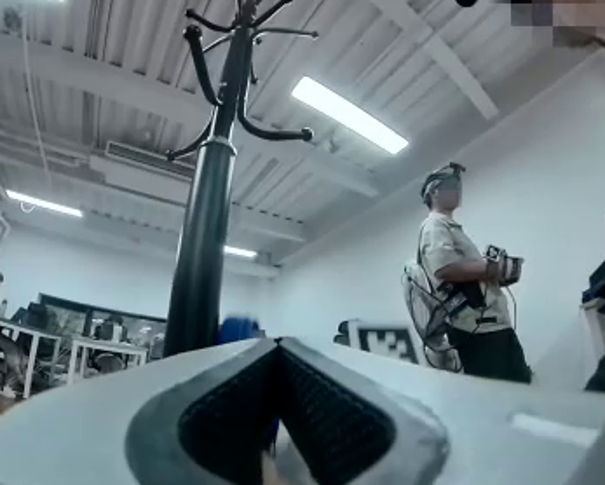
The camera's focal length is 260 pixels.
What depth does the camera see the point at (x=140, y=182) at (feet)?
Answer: approx. 9.6 feet
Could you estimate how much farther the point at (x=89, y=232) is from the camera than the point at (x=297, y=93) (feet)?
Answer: approx. 6.9 feet
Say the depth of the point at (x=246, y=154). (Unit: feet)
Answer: approx. 10.1 feet
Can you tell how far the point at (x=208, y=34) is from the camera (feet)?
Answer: approx. 5.6 feet
